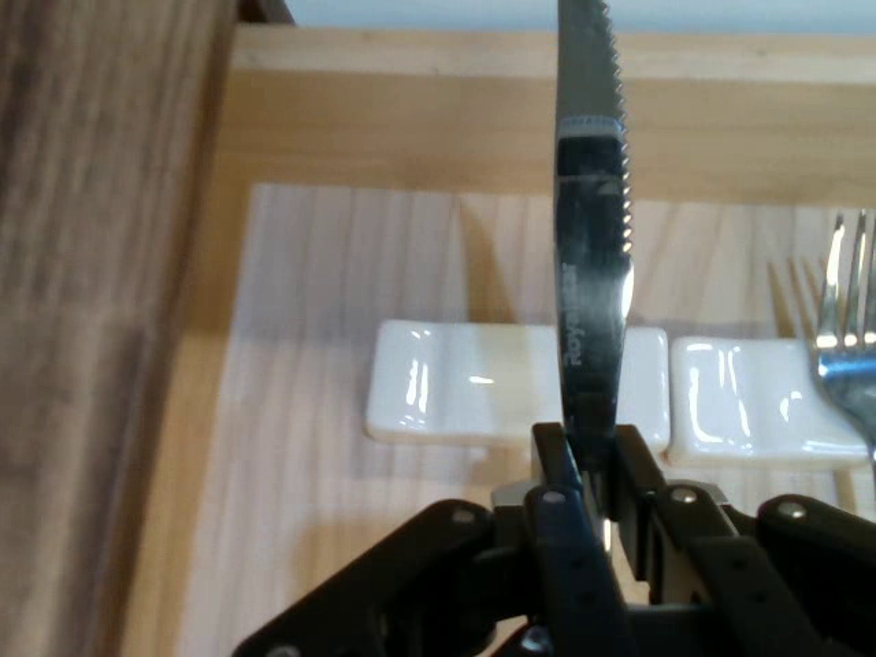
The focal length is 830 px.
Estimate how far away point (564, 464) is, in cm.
15.9
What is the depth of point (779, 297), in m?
0.303
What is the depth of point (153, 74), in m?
0.233
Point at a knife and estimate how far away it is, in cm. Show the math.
Position in the image: (591, 204)
Endpoints: (555, 239), (630, 236)
Size in the image = sqrt((630 - 555)**2 + (239 - 236)**2) = 75 px
Real size ~ 1.4 cm
Depth = focal length * real size / size in the image = 830 * 1.4 / 75 = 15.5 cm
